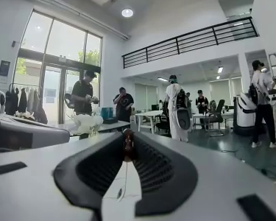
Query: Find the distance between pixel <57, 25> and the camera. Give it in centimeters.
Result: 296.3
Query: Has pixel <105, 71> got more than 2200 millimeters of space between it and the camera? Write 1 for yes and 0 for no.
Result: 1
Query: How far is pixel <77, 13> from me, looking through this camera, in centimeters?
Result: 302.7
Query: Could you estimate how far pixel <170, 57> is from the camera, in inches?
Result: 157.4
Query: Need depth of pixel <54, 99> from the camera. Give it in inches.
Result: 137.5
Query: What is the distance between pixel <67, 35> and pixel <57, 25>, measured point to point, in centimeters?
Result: 58.4
